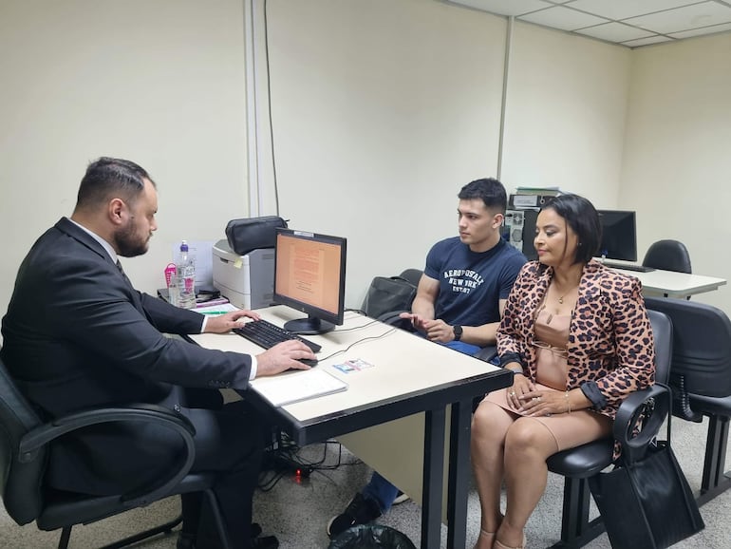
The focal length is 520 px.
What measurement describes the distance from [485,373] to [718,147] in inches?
147

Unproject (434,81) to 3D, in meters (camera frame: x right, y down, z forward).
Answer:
(0.44, -1.24, 3.34)

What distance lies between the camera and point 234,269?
7.65 ft

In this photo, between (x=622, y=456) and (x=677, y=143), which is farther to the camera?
(x=677, y=143)

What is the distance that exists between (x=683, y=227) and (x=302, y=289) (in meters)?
3.76

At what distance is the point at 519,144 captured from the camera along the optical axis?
385 cm

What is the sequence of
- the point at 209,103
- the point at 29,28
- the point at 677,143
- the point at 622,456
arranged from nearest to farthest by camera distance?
the point at 622,456
the point at 29,28
the point at 209,103
the point at 677,143

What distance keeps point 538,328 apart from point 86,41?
225cm

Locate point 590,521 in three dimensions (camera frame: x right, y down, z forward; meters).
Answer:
(0.87, 0.95, 2.00)

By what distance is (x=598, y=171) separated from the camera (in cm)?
449

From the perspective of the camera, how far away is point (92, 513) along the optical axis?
4.39 ft

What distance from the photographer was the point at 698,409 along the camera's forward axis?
6.66 ft

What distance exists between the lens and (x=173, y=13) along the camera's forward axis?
244 cm

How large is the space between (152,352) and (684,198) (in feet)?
14.6

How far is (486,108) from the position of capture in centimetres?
362

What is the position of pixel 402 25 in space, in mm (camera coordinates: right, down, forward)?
(227, -1507, 3143)

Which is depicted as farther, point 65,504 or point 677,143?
point 677,143

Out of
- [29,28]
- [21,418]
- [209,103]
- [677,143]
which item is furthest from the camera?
[677,143]

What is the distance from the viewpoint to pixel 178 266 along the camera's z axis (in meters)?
2.54

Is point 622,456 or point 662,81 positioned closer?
point 622,456

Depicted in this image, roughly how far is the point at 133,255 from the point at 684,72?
4.50 m

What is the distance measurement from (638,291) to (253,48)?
6.93 feet

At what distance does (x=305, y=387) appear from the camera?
143 centimetres
